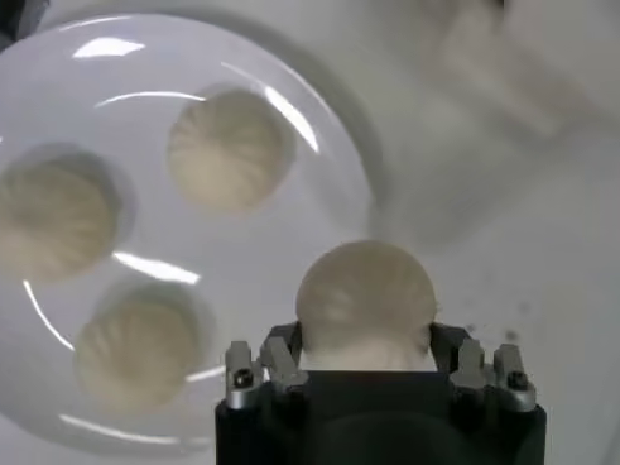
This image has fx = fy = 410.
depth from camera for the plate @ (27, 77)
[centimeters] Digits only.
29.3
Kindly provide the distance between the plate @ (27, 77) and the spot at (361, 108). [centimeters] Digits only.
23.5
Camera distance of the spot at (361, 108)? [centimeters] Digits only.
33.7
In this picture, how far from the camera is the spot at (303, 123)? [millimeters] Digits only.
313
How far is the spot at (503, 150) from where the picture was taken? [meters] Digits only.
0.348
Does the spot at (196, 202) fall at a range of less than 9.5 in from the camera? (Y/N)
N
